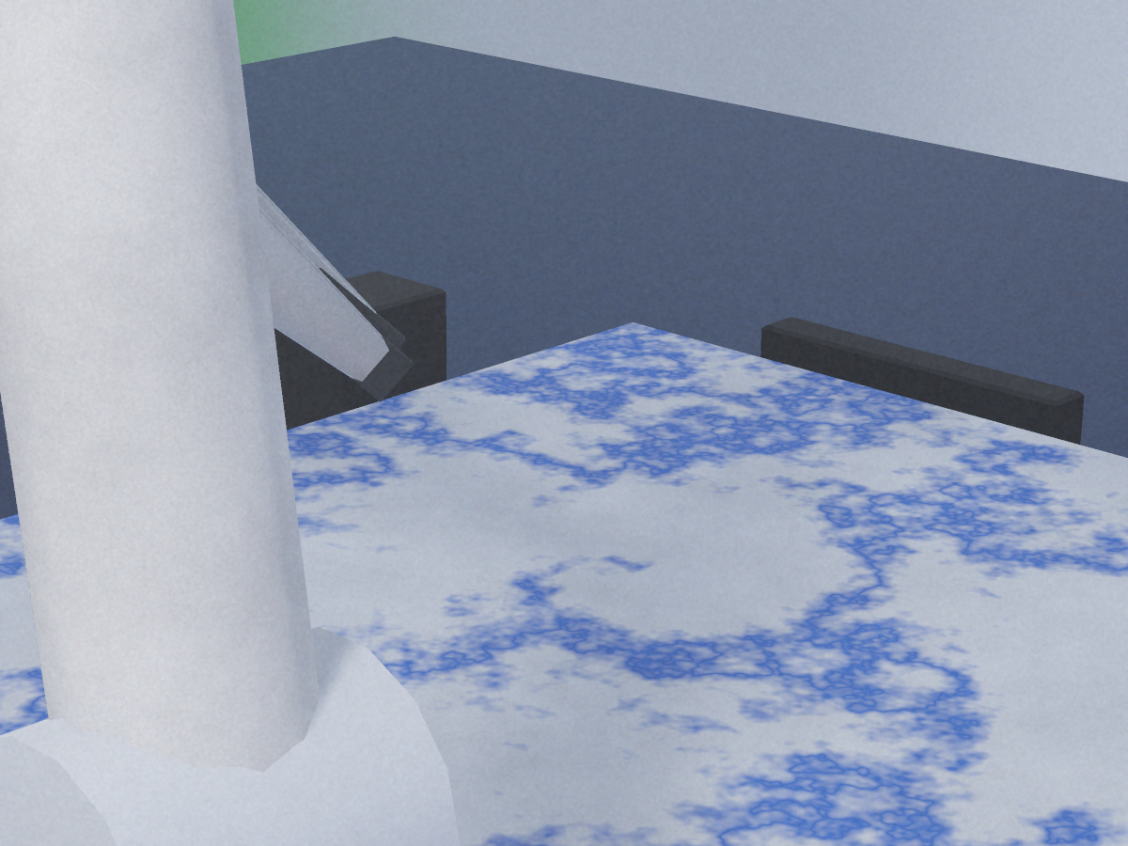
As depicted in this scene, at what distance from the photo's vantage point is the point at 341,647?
675 mm

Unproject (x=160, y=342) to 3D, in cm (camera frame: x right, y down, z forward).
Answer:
(-9.0, -1.8, 60.6)

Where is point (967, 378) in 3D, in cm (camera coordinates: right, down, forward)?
(39.7, -4.4, 268.0)

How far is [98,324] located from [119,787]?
104 millimetres

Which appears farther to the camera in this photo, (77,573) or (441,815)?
(441,815)

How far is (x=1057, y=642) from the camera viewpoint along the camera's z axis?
44.28 inches

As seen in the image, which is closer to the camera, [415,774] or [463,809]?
[415,774]

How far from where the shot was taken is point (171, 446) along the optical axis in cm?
61.1

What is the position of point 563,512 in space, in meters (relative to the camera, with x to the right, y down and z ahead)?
(0.000, 0.042, 1.261)

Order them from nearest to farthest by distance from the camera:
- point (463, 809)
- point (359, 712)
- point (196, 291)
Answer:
point (196, 291) → point (359, 712) → point (463, 809)

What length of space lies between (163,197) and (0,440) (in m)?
3.355

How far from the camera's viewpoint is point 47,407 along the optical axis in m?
0.611

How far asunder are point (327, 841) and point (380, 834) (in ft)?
0.052

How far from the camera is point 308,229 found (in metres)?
4.984

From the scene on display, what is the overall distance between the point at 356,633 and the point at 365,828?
48.4 cm

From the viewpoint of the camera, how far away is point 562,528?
124.2cm

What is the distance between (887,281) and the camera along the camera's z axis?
469.3 centimetres

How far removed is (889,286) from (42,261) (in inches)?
162.36

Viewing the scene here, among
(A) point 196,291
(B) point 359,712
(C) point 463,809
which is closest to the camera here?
(A) point 196,291

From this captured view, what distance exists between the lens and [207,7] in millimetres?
604

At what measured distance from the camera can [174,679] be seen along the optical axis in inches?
24.45
